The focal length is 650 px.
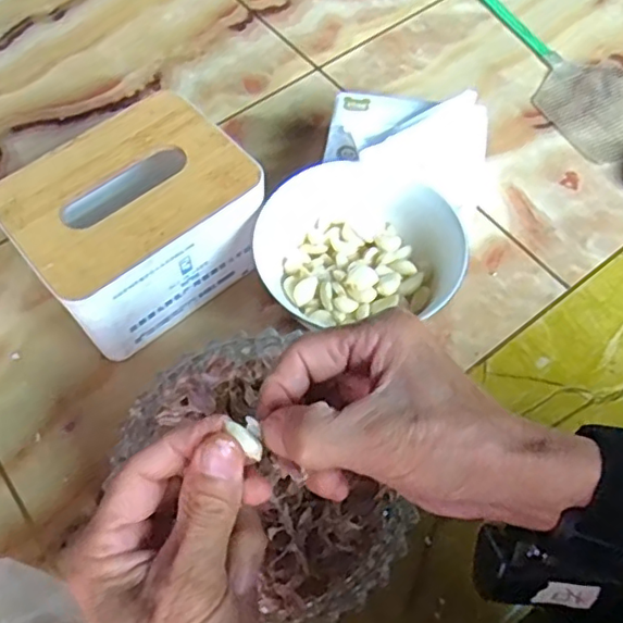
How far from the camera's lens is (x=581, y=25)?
66.2 centimetres

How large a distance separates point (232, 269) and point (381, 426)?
0.825 feet

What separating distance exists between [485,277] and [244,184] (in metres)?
0.20

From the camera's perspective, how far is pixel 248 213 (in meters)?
0.45

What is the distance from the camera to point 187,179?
43.1cm

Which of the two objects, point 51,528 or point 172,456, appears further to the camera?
point 51,528

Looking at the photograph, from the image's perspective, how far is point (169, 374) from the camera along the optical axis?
0.43 metres

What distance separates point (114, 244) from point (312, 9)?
0.39 metres

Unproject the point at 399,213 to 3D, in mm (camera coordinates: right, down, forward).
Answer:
(65, -73, 479)

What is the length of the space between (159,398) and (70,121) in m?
0.32

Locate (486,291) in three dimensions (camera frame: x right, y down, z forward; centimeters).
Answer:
(13.4, -1.5, 49.5)

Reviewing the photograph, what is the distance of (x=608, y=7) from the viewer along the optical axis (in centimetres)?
66.9

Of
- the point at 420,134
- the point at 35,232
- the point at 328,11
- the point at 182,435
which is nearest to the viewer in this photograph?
the point at 182,435

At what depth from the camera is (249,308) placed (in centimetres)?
48.5

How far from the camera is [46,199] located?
420 mm

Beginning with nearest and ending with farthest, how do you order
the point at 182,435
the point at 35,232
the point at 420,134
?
the point at 182,435 → the point at 35,232 → the point at 420,134

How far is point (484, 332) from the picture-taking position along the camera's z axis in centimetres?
47.8

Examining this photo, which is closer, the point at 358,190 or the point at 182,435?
the point at 182,435

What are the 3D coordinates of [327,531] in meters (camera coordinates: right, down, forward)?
(0.009, 0.121, 0.356)

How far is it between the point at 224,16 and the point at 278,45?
7.5cm

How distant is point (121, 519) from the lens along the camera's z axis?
268 mm

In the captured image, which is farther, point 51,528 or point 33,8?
point 33,8

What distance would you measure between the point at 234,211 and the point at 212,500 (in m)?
0.23
